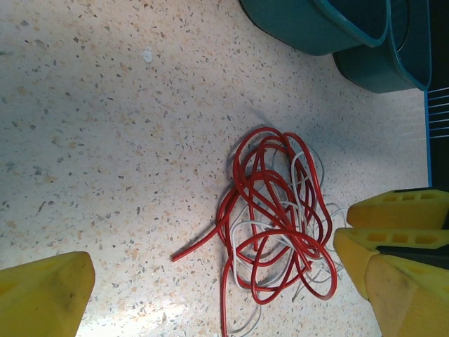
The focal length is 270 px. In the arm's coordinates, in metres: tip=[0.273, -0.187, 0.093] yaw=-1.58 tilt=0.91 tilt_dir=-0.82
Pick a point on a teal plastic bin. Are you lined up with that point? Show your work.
Teal plastic bin: at (320, 27)
Going straight down, the gripper lands at: (128, 239)
Gap right in the image ≈ 0.127 m
Gap up in the image ≈ 0.158 m
Image right, in the arm's axes = (cos(yaw), sin(yaw)) = (cos(-1.58), sin(-1.58)) = (-0.009, -1.000)
Image up, in the arm's axes = (-sin(yaw), cos(yaw)) = (1.000, -0.009)
Move = gap right · image right + gap up · image up = 0.127 · (-0.009, -1.000) + 0.158 · (1.000, -0.009) = (0.157, -0.128) m
New position = tip + move = (0.273, -0.187) + (0.157, -0.128) = (0.430, -0.315) m
Length of the move = √(0.157² + (-0.128)²) = 0.203 m
Lined up (within 0.02 m)? 0.203 ≥ 0.02, so no
